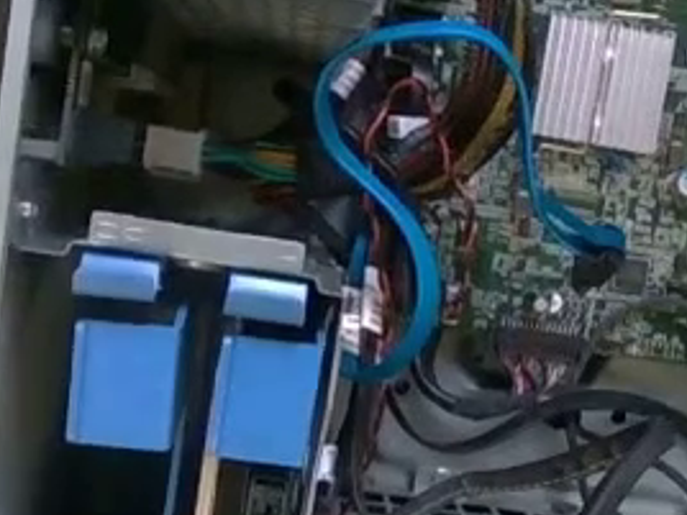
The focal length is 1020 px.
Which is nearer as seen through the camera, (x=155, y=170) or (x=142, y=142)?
(x=142, y=142)

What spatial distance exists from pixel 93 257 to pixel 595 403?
0.692ft

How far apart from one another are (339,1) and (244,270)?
0.059 meters

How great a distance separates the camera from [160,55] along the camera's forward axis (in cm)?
26.4

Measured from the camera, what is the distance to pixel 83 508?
0.344 metres

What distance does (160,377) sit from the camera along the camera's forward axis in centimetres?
21.0

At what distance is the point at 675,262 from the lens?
35.5 centimetres

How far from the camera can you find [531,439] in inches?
14.25

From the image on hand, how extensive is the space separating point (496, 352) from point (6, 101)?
210 mm

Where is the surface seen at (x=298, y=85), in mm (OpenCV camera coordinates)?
(-13, -51, 305)

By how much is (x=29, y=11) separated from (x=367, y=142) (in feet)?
0.302

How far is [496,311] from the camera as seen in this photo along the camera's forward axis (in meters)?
0.353

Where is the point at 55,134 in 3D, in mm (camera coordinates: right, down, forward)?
(-60, -26, 215)

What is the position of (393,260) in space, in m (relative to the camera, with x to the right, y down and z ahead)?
(0.014, 0.001, 0.291)

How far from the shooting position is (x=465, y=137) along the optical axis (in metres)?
0.290

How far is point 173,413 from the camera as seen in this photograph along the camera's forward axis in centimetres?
21.3

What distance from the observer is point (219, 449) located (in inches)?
8.31

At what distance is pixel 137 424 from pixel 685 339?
0.735ft

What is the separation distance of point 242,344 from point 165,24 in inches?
3.75
